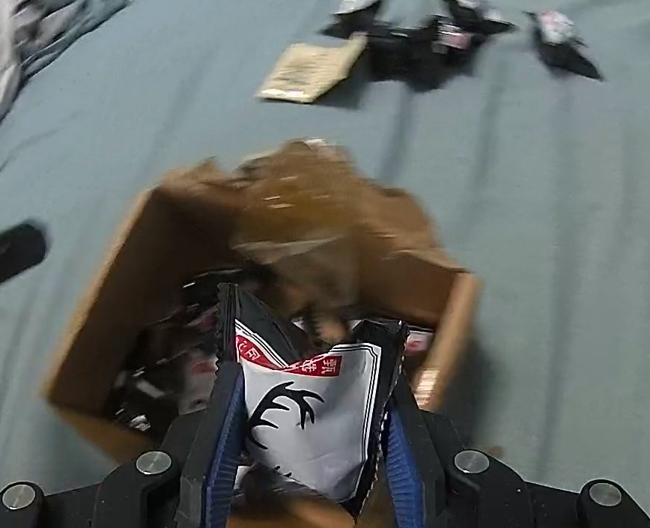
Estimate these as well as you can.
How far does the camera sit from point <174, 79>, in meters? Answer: It's about 0.431 m away.
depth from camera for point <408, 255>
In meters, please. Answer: Somewhere near 0.188 m.
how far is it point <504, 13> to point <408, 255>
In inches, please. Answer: 11.9 in or so.
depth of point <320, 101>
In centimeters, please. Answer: Roughly 35.0 cm.
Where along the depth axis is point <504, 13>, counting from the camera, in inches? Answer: Point <504, 13> sits about 13.8 in away.
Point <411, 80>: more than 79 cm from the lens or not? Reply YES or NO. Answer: NO.
